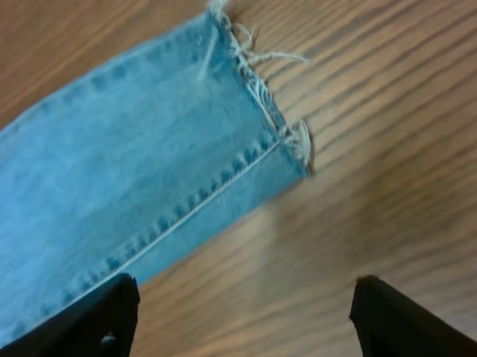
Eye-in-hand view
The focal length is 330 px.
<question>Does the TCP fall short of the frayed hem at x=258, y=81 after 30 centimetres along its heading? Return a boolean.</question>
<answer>False</answer>
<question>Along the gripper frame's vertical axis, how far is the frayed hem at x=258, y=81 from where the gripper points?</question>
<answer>Up: 3.8 centimetres</answer>
